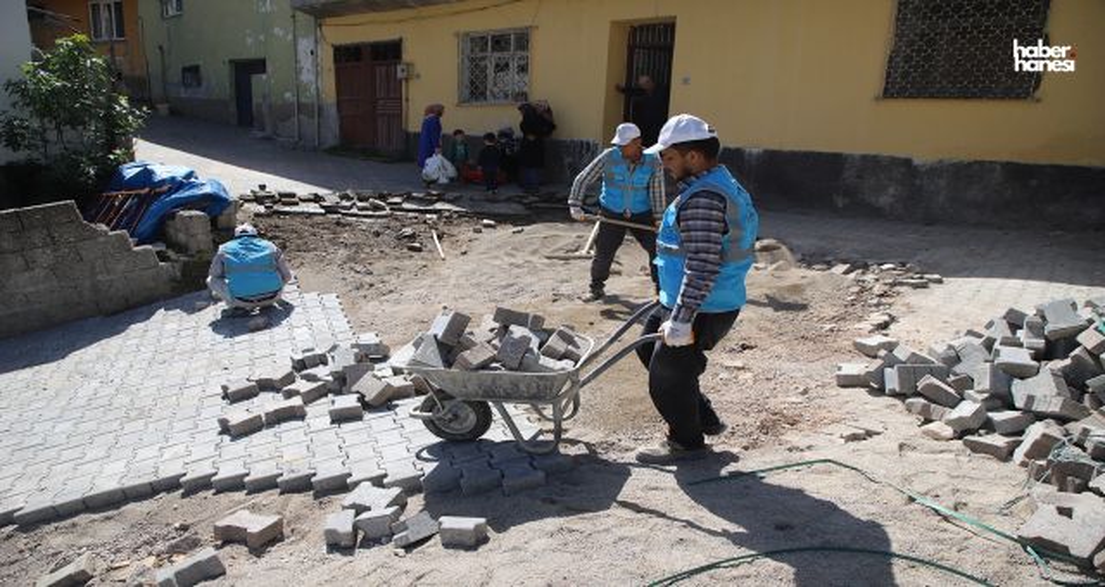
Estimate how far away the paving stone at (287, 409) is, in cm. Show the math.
Edge pixels: (263, 415), (305, 407)
Actual size ≈ 28.3 cm
Size in the image = √((305 − 263)² + (415 − 407)²) = 43 px
Focal length ≈ 730 px
Depth = focal length × actual size / size in the image = 730 × 28.3 / 43 = 480.4 cm
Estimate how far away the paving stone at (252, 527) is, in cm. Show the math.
Edge pixels: (214, 524), (283, 536)
Actual size ≈ 34.6 cm
Size in the image = √((283 − 214)² + (536 − 524)²) = 70 px
Depth = focal length × actual size / size in the image = 730 × 34.6 / 70 = 360.8 cm
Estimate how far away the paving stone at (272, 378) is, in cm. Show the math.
Edge pixels: (249, 378), (295, 378)
Actual size ≈ 33.7 cm
Size in the image = 295 − 249 = 46 px
Depth = focal length × actual size / size in the image = 730 × 33.7 / 46 = 534.8 cm
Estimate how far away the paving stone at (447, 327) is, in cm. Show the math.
Edge pixels: (455, 310), (442, 343)
Actual size ≈ 19.4 cm
Size in the image = √((455 − 442)² + (343 − 310)²) = 35 px
Depth = focal length × actual size / size in the image = 730 × 19.4 / 35 = 404.6 cm
